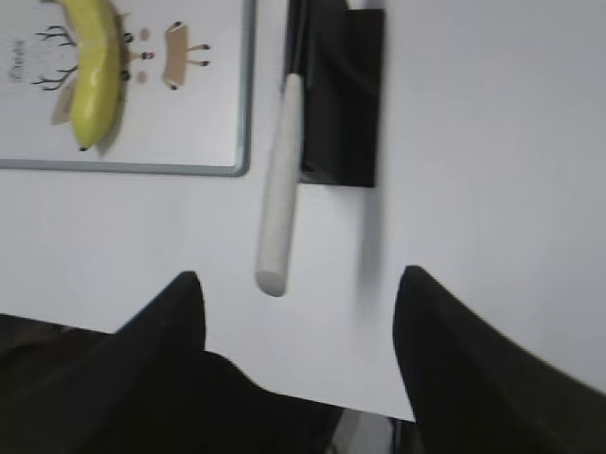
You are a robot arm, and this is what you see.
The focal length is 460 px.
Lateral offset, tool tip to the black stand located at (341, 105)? 3.8 cm right, approximately.
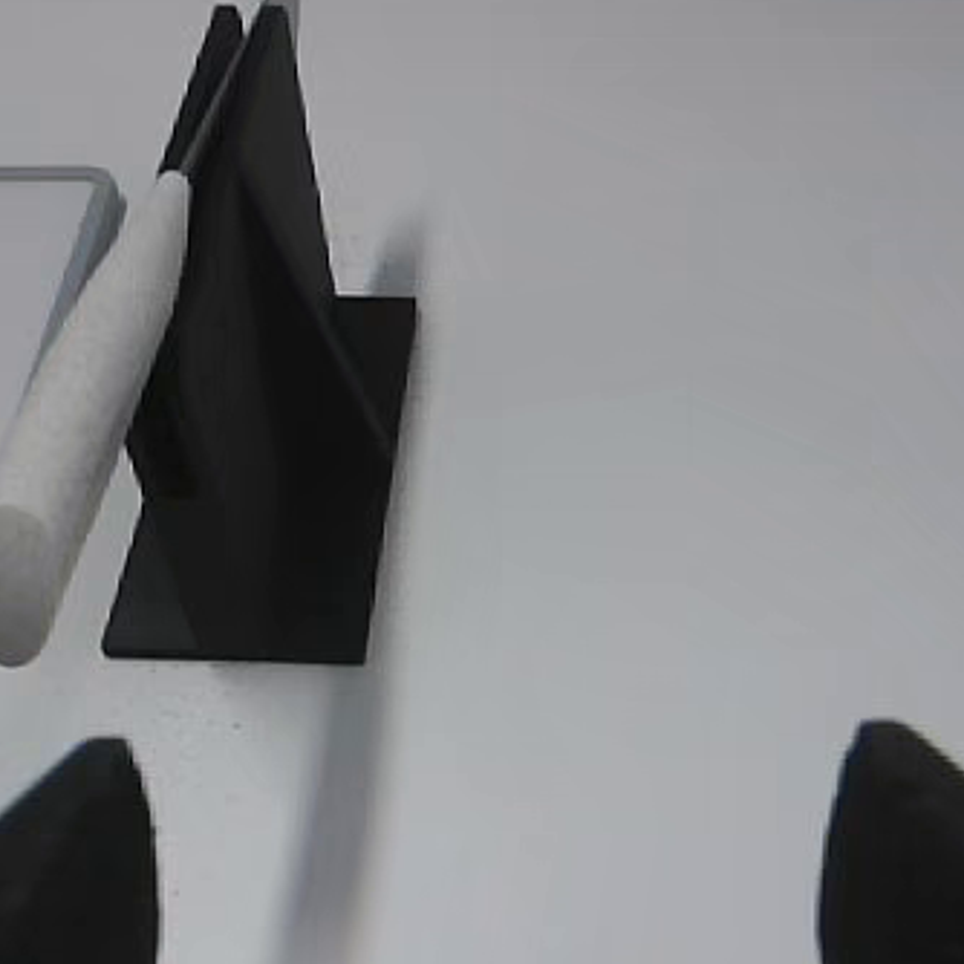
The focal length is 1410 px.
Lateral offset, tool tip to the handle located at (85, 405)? 7.7 cm left, approximately.
